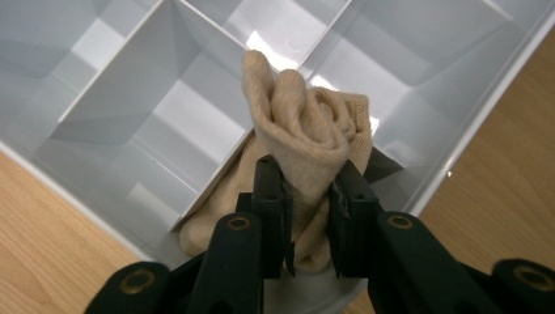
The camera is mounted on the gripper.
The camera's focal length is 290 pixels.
Operator: distance camera the surface at 97,204
Use centimetres.
Robot: around 9.4cm
Operator: Tell me the distance from the viewpoint to the surface at 143,172. Use centimetres.
Robot: around 16.4cm
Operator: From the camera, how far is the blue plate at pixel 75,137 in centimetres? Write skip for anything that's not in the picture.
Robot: skip
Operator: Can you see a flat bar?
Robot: no
